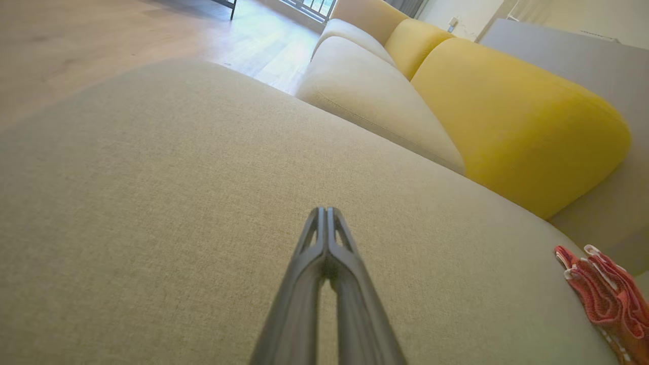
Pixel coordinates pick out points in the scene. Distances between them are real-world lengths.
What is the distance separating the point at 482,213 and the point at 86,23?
168.6 centimetres

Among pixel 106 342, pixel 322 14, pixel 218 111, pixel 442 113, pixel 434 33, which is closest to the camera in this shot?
pixel 106 342

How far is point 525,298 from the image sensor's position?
308mm

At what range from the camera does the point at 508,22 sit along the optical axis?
1.408 m

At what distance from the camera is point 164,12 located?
4.897 ft

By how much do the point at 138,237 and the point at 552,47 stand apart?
162.2 cm

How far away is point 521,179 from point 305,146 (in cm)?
72.8

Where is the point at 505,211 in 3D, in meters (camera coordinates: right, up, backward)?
(0.363, -0.036, -0.487)

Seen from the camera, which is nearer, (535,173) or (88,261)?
(88,261)

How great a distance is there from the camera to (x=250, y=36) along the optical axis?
1.911 meters

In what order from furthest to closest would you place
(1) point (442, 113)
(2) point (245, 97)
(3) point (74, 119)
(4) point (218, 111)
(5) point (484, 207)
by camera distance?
(1) point (442, 113), (5) point (484, 207), (2) point (245, 97), (4) point (218, 111), (3) point (74, 119)

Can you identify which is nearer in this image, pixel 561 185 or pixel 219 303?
pixel 219 303

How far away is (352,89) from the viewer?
71.8cm

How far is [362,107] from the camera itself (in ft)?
2.236

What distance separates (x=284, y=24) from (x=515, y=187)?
3003 millimetres

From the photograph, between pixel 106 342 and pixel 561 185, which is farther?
pixel 561 185

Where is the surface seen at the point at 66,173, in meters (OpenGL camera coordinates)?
(-0.196, 0.015, -0.178)

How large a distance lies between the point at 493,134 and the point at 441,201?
57.7cm

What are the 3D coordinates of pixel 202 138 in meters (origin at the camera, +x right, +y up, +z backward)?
(-0.129, 0.058, -0.260)

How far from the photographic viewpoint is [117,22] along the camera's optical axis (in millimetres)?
1164

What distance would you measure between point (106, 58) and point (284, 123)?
1.090 metres

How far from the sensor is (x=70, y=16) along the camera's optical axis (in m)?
1.020

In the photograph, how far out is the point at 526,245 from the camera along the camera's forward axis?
414mm
